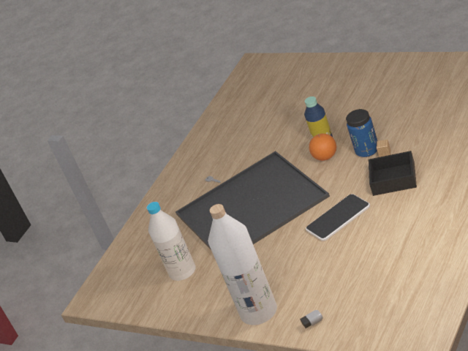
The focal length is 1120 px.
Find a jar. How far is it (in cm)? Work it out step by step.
Position in the image: (362, 132)
Edges: (355, 109), (369, 156)
Size in the image = √((369 - 355)² + (156 - 109)²) = 49 px
Physical size ≈ 12.4 cm
Distance = focal length · physical size / size in the image = 1120 · 12.4 / 49 = 283.4 cm
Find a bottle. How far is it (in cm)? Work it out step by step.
Position in the image: (316, 118)
Edges: (309, 97), (321, 133)
Size in the image = √((321 - 309)² + (133 - 97)²) = 38 px
Physical size ≈ 10.0 cm
Distance = focal length · physical size / size in the image = 1120 · 10.0 / 38 = 294.7 cm
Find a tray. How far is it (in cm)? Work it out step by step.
Position in the image: (392, 173)
Edges: (369, 177), (414, 168)
Size in the image = √((414 - 369)² + (177 - 168)²) = 46 px
Physical size ≈ 11.7 cm
Distance = focal length · physical size / size in the image = 1120 · 11.7 / 46 = 284.9 cm
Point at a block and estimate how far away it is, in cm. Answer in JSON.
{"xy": [383, 148], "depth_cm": 281.6}
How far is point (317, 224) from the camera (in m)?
2.71
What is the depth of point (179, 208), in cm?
293.9
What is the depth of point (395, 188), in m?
2.72
